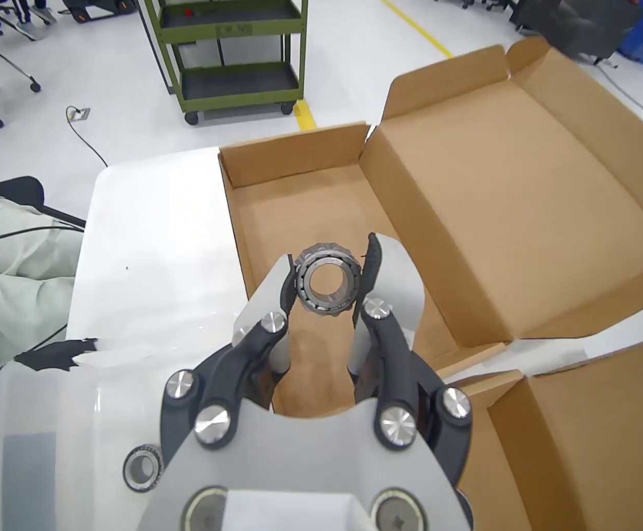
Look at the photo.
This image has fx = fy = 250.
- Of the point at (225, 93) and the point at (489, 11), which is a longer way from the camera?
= point at (489, 11)
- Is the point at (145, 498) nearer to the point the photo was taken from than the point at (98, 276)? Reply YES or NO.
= YES
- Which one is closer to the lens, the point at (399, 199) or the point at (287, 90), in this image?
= point at (399, 199)
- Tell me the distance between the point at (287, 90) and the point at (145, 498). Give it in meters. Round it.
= 1.50
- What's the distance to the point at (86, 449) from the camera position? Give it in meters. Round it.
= 0.22
